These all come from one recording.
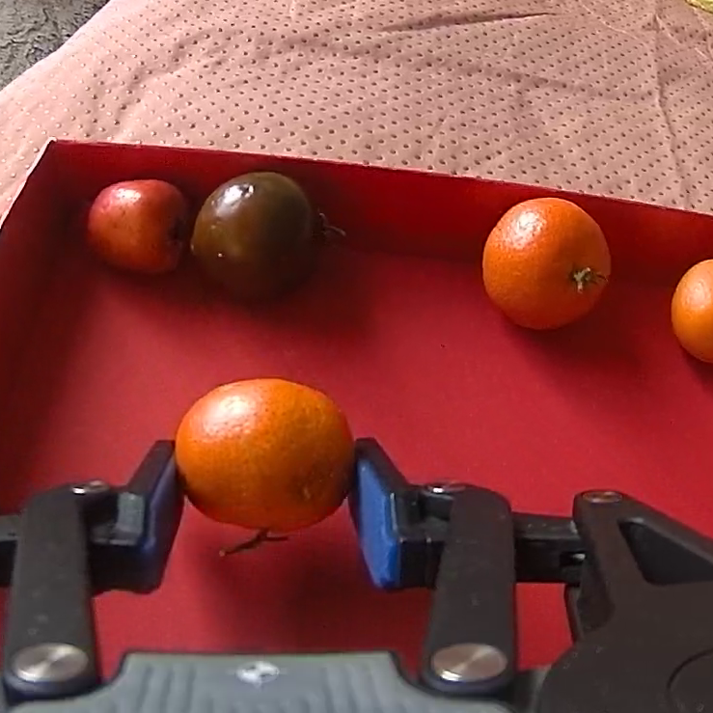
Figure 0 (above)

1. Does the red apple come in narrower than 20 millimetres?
no
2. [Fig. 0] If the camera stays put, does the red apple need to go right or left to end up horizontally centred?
right
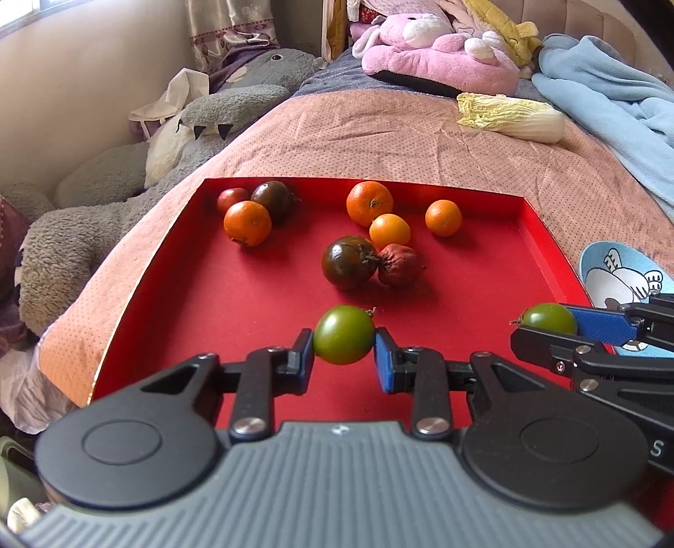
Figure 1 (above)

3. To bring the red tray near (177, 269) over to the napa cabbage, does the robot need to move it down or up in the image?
up
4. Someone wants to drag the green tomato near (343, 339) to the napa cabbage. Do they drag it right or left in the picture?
right
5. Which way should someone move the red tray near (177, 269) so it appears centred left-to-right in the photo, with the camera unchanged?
right
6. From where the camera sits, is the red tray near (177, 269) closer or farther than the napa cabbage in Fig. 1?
closer
